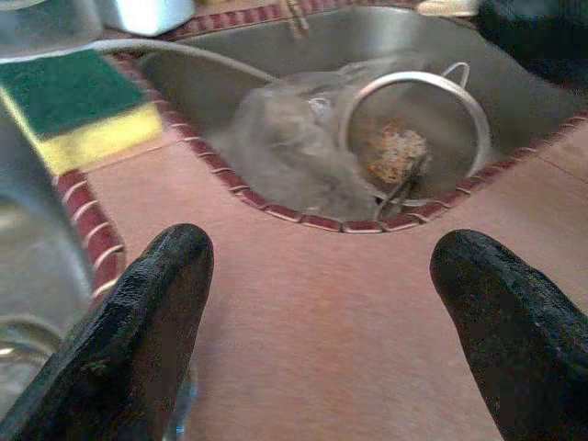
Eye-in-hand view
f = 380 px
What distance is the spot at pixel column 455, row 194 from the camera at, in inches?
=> 8.2in
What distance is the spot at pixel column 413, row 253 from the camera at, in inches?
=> 6.9in
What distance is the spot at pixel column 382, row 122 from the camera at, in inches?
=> 18.9in
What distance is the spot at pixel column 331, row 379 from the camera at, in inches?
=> 5.3in
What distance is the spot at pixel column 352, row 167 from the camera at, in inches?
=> 16.5in
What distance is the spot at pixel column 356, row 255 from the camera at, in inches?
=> 6.8in
